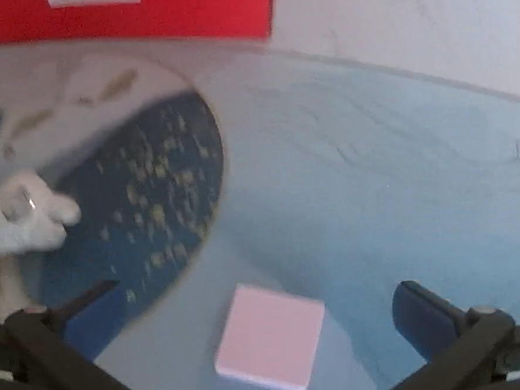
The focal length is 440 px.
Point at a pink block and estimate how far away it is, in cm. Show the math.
Pixel: (273, 329)
Opposite edges: (225, 327), (316, 349)
Apparent size = sqrt((316 - 225)^2 + (349 - 327)^2) = 94 px
True size: about 4.2 cm
Depth = focal length * true size / apparent size = 440 * 4.2 / 94 = 19.7 cm
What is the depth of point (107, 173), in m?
0.257
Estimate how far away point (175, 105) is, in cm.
29.1
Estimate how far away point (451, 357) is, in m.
0.070
